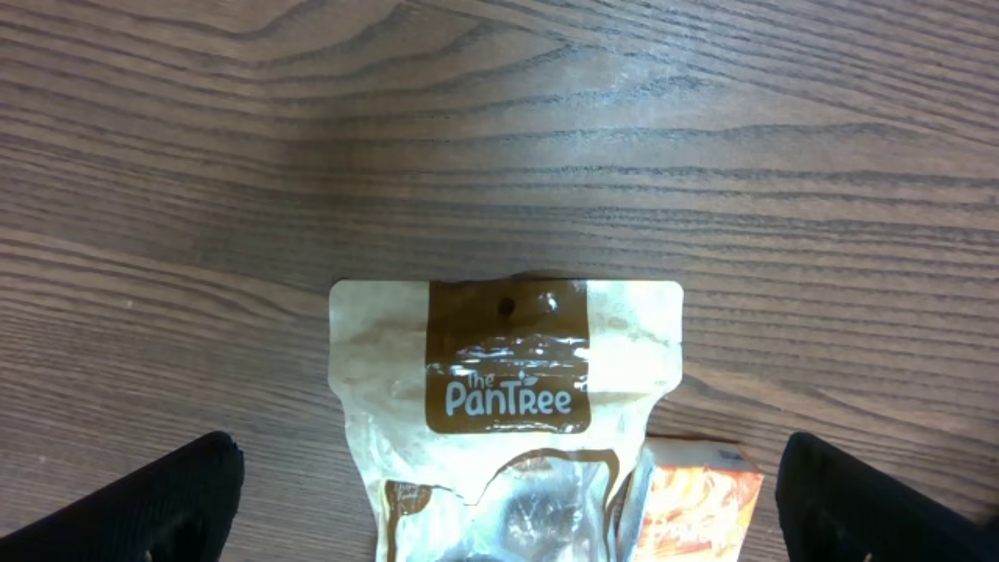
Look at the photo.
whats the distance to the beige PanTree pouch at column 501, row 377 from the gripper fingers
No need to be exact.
0.12 meters
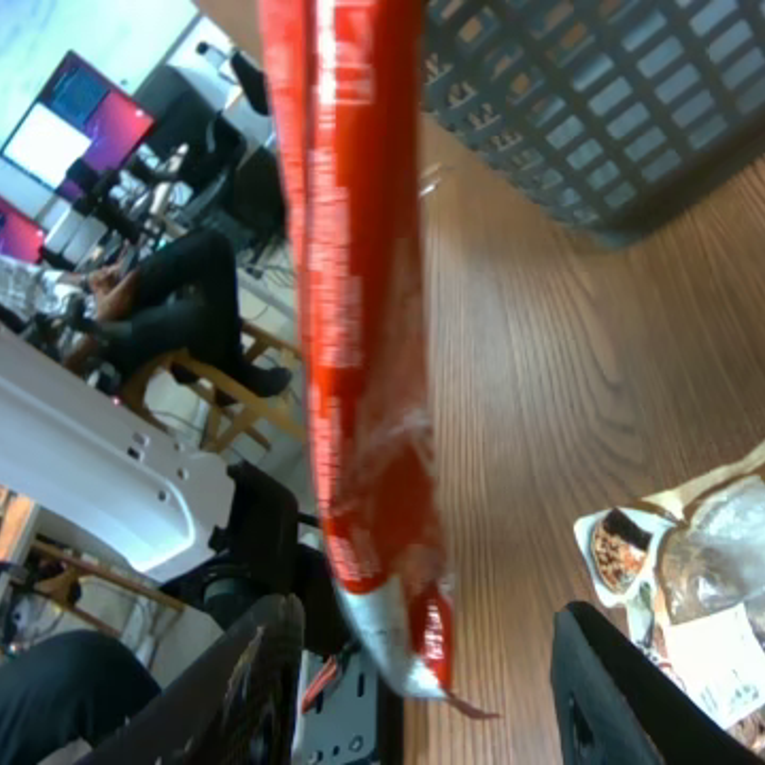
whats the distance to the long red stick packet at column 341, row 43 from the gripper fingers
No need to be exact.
0.08 meters
